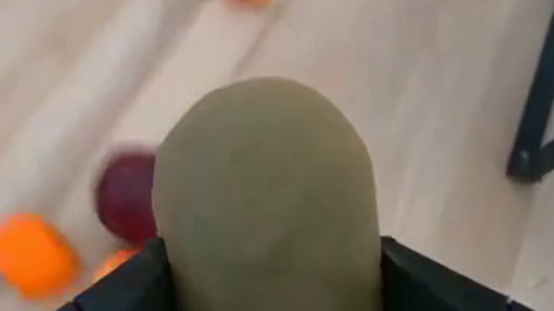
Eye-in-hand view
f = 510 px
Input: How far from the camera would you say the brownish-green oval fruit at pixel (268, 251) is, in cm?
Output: The brownish-green oval fruit at pixel (268, 251) sits about 8.8 cm away.
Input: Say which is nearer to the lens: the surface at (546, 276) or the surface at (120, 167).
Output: Going with the surface at (120, 167).
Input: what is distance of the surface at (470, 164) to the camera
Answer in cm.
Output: 31.8 cm, roughly.
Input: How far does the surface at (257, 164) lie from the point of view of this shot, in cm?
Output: 8.9 cm.
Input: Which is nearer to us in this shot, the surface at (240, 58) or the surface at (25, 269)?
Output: The surface at (25, 269) is closest.
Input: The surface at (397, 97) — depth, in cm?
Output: Estimated at 33.1 cm.
